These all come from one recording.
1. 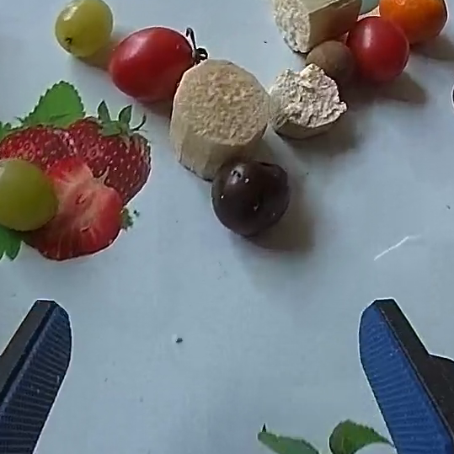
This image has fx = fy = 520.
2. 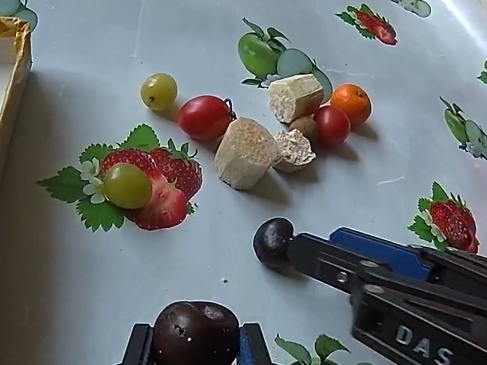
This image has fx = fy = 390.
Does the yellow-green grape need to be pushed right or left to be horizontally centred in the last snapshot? Right.
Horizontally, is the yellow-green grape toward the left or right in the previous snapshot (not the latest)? Left.
